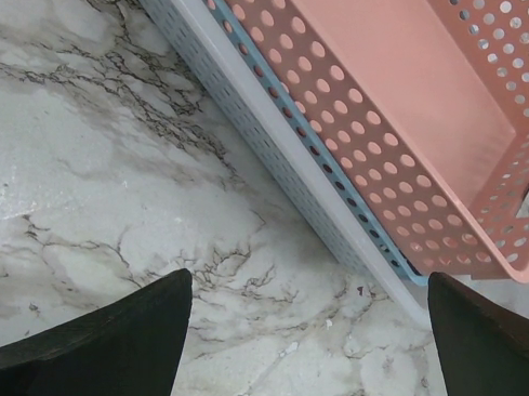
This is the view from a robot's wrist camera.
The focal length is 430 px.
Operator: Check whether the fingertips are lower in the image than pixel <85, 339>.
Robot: No.
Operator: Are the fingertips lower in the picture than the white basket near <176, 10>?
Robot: Yes.
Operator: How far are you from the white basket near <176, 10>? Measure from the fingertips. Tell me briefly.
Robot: The distance separating the white basket near <176, 10> from the fingertips is 15.3 centimeters.
